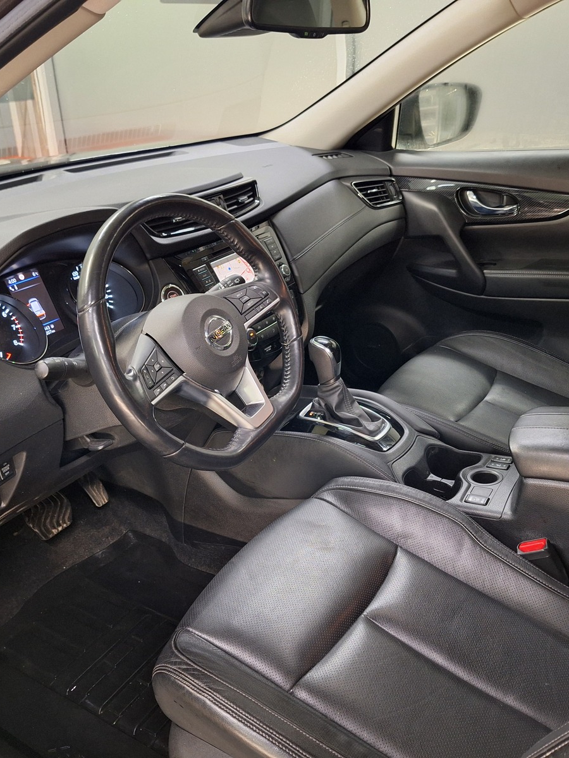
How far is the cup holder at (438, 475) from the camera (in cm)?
121.5
